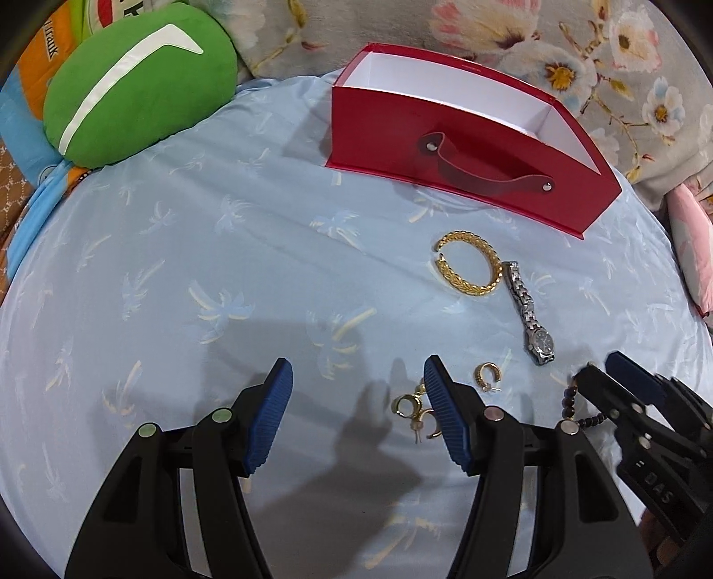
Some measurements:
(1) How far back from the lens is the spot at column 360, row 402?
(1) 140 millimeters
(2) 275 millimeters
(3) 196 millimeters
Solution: 1
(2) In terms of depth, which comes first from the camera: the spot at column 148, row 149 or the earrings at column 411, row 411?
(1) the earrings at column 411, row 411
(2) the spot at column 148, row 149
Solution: 1
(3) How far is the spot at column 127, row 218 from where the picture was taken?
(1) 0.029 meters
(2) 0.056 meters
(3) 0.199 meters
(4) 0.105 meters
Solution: 3
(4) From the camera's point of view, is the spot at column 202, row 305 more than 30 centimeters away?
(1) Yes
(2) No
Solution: 2
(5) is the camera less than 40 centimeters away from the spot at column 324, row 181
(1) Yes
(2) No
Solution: 1
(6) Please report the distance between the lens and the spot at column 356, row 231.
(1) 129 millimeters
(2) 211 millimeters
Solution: 2
